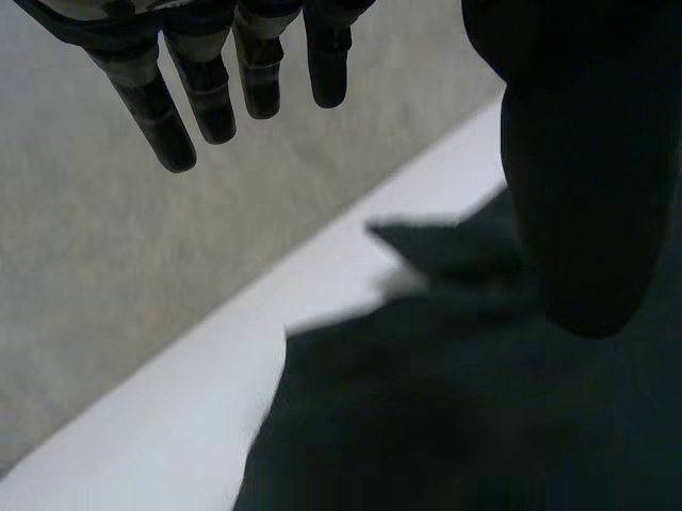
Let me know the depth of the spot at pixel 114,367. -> ~55.8 cm.
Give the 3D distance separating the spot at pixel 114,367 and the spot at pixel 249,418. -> ~31.9 cm.
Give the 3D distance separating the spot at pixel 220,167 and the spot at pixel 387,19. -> ~35.9 cm.
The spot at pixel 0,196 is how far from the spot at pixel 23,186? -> ~2.5 cm.
